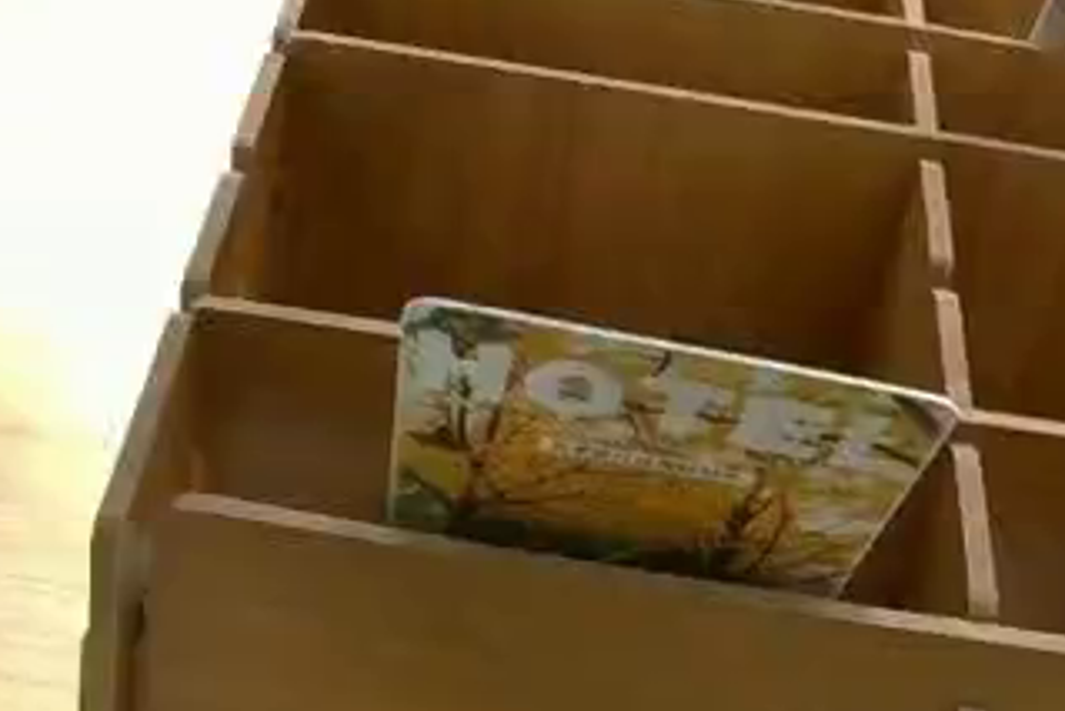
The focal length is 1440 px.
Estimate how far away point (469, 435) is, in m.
0.127
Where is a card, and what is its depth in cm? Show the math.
Location: (652, 445)
Endpoints: (396, 408), (906, 498)
Size in the image = √((906 - 396)² + (498 - 408)²) = 518 px
Physical size ≈ 4.5 cm
Depth = focal length × physical size / size in the image = 1440 × 4.5 / 518 = 12.5 cm
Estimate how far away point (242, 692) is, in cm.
14.0
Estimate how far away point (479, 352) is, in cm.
11.6
